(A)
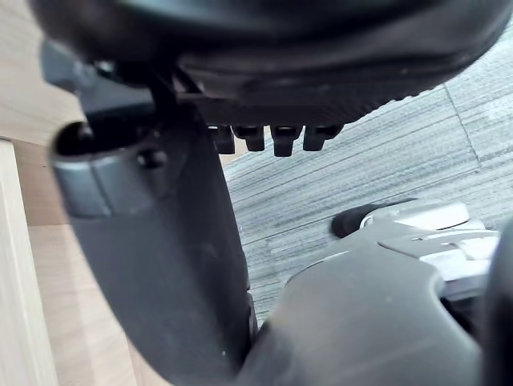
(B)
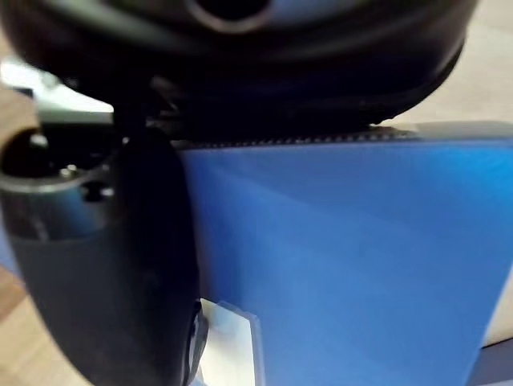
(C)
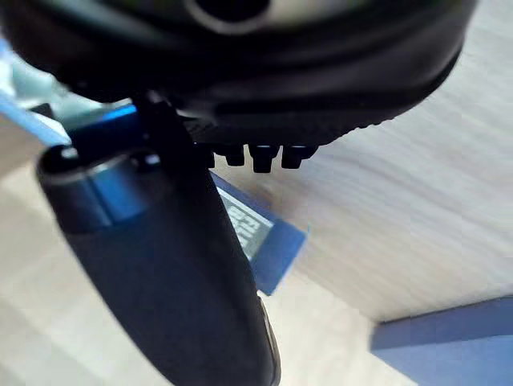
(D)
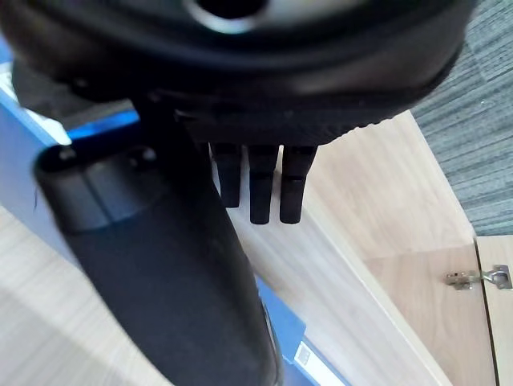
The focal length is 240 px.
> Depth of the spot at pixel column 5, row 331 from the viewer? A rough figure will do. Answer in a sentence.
The camera is separated from the spot at pixel column 5, row 331 by 29cm.
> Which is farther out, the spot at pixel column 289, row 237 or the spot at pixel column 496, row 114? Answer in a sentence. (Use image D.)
Between the spot at pixel column 289, row 237 and the spot at pixel column 496, row 114, the object deeper in the scene is the spot at pixel column 496, row 114.
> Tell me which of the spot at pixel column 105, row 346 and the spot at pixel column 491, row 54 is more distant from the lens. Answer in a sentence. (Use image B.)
Between the spot at pixel column 105, row 346 and the spot at pixel column 491, row 54, the greater distance from the camera belongs to the spot at pixel column 491, row 54.
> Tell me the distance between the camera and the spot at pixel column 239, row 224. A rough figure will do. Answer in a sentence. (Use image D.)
The spot at pixel column 239, row 224 lies at roughly 17cm from the camera.
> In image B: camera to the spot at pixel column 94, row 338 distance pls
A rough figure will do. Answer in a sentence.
Along the camera's viewing axis, the spot at pixel column 94, row 338 is 6cm out.
